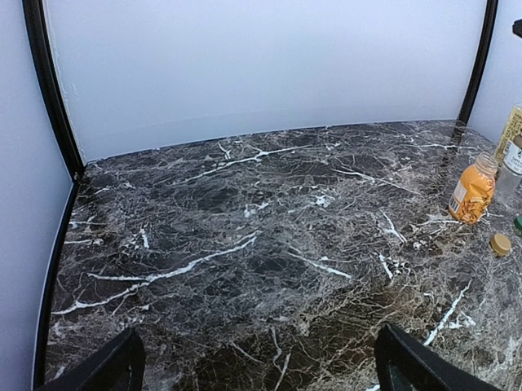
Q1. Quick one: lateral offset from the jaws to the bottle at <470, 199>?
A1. Right 34.0 cm.

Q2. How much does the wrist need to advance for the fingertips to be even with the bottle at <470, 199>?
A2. 26.2 cm.

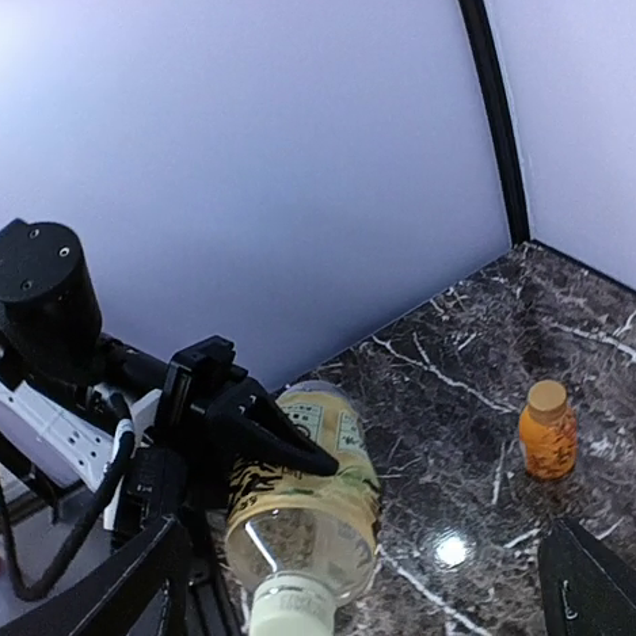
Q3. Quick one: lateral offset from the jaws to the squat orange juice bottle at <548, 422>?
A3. Right 17.7 cm.

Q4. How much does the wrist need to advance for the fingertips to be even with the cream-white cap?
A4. 2.0 cm.

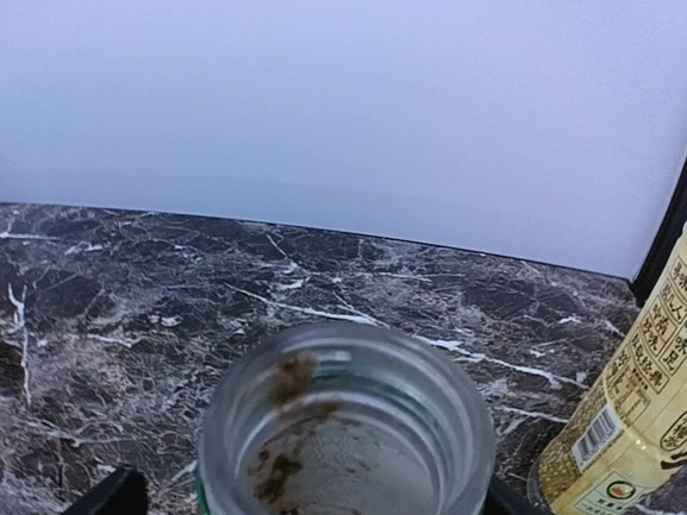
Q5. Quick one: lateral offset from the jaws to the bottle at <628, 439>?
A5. Right 13.3 cm.

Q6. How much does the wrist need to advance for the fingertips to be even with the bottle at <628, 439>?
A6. 2.2 cm.

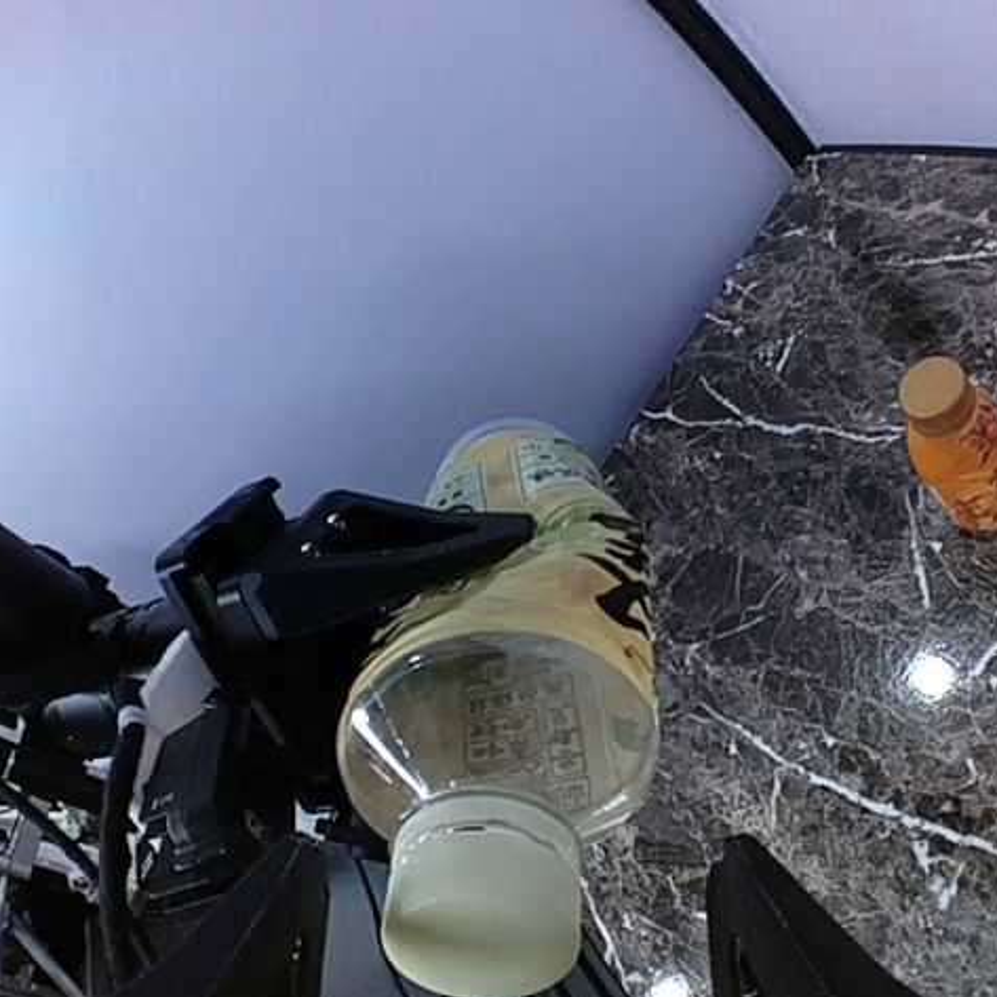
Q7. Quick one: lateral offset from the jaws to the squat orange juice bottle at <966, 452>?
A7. Right 23.4 cm.

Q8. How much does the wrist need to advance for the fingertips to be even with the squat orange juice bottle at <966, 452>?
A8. 24.8 cm.

